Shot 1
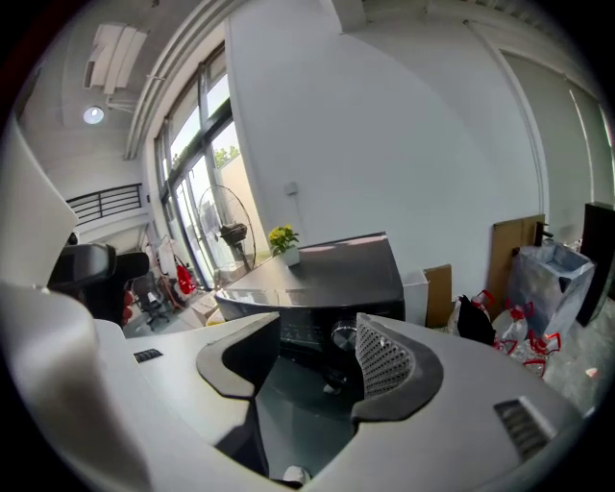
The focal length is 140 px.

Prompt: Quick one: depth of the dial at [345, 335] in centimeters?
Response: 23.3

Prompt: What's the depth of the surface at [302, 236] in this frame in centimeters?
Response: 111.6

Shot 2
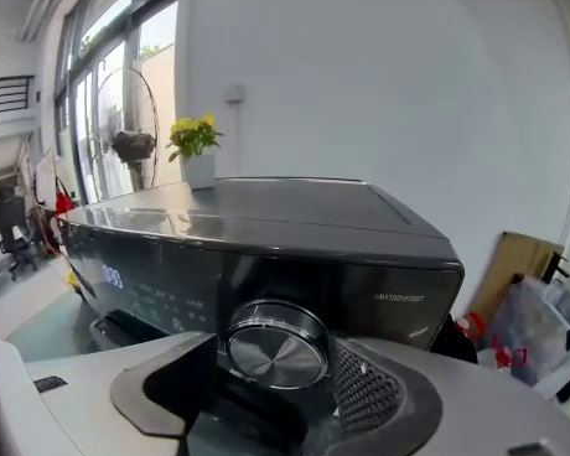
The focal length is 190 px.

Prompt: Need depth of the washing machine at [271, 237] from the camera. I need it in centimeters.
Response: 10.2

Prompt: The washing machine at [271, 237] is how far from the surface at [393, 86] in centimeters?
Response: 88.8

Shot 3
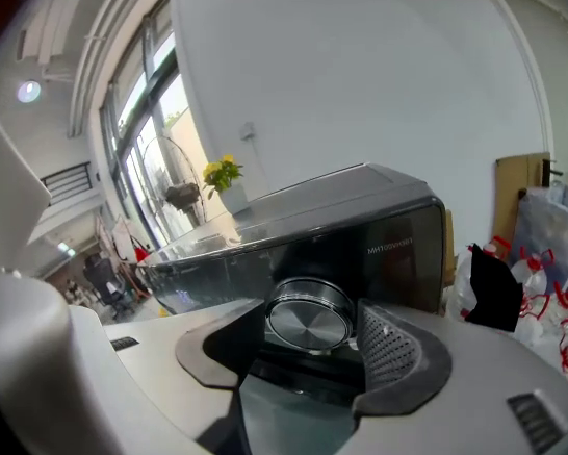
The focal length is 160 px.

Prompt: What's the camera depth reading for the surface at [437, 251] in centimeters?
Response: 6.9

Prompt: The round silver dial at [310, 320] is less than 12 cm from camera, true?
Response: Yes

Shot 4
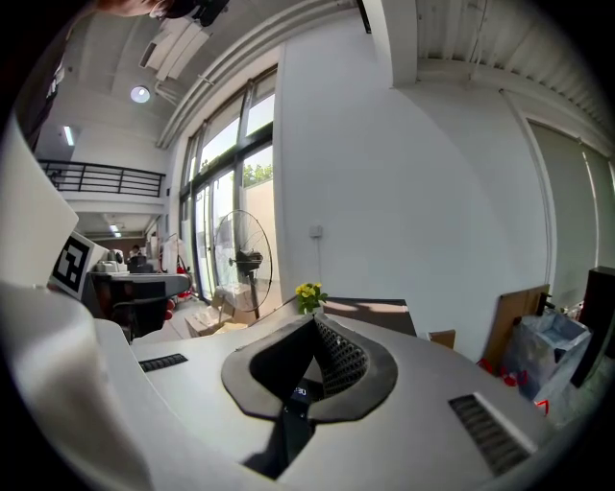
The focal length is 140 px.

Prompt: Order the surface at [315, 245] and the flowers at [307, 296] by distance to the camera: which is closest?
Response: flowers at [307, 296]

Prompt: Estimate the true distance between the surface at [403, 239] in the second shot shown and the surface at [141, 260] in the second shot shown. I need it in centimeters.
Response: 19.3

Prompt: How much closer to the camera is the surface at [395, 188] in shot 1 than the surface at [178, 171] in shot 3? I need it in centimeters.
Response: 83.3

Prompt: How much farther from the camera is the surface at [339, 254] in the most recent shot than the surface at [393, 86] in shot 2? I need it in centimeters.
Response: 40.5

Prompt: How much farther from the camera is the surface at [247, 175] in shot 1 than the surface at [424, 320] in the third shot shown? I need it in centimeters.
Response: 104.7

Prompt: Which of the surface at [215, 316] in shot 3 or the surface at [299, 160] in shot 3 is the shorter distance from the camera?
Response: surface at [215, 316] in shot 3

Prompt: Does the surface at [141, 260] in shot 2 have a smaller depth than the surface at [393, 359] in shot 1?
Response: No

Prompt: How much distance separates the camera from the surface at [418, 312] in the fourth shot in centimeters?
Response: 79.6

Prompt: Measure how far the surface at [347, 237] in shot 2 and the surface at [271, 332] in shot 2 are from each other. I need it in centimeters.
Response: 6.5

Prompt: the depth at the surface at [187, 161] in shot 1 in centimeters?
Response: 182.0

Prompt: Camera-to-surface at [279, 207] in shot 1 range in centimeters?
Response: 111.1

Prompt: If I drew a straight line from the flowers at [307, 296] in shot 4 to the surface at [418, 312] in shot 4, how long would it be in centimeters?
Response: 83.2

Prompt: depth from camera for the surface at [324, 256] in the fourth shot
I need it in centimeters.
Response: 106.0

